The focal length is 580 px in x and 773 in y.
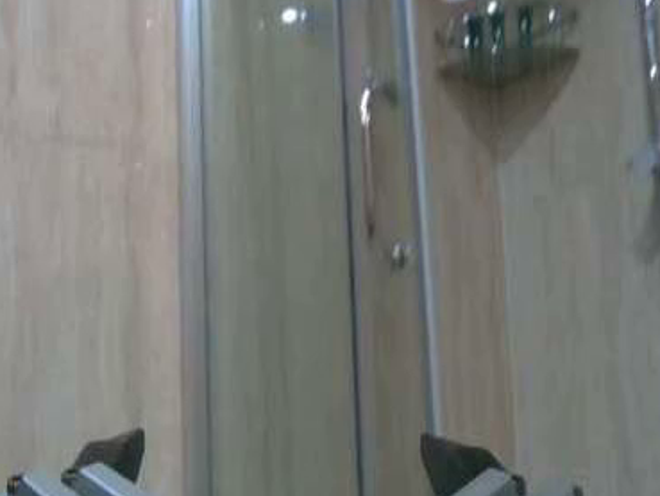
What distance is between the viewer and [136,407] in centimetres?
86.9

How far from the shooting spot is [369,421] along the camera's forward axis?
642 millimetres

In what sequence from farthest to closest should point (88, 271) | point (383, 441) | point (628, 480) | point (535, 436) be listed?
point (535, 436)
point (628, 480)
point (88, 271)
point (383, 441)

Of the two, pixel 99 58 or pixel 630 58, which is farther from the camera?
pixel 630 58

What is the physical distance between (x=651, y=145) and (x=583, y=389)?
1.294 feet

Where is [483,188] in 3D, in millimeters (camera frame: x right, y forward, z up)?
(362, 1454, 106)

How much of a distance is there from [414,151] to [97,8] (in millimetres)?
562

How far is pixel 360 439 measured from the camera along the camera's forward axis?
0.646 metres

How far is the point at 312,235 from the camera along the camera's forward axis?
0.731 metres

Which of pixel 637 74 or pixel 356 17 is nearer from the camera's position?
pixel 356 17

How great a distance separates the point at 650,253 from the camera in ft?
4.057

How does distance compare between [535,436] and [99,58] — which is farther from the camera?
[535,436]

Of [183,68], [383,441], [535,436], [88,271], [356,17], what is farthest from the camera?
[535,436]

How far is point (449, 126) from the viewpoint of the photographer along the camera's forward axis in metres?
1.397

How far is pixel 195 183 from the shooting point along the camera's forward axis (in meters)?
0.935

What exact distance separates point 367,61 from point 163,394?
0.503 metres

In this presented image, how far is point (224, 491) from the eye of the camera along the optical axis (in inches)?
34.31

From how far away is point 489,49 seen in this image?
1381mm

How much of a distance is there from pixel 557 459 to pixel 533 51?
2.214 feet

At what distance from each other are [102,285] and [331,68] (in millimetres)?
427

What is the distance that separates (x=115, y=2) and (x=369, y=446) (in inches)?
26.10

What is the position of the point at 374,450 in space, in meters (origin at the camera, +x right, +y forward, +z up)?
(0.046, 0.637, -0.163)

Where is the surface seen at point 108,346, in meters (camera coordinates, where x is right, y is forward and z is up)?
(-0.337, 0.850, -0.112)
